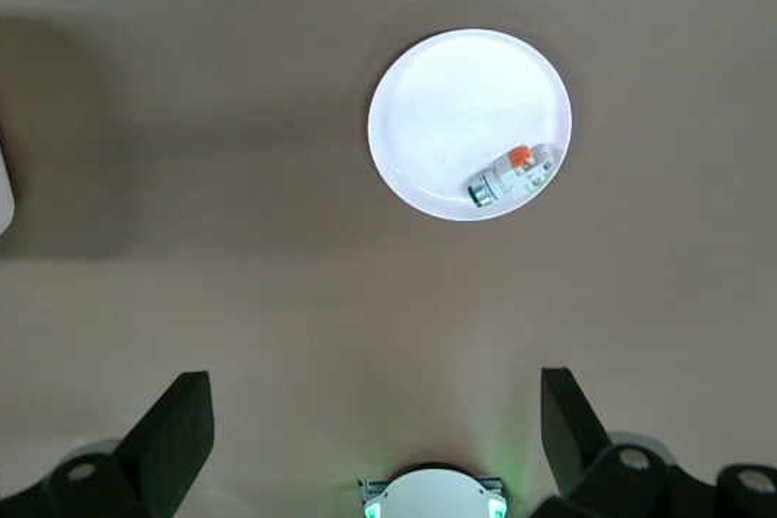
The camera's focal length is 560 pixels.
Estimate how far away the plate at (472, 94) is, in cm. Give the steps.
Actual size ≈ 18.6 cm
Opposite edges: (369, 124), (571, 124)
Size in pixels = 571 - 369 = 202 px
Distance from the camera = focal length * actual size / size in pixels = 560 * 18.6 / 202 = 51.6 cm
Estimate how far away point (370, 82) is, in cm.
51.0
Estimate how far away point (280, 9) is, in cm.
48.3
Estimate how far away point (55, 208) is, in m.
0.57
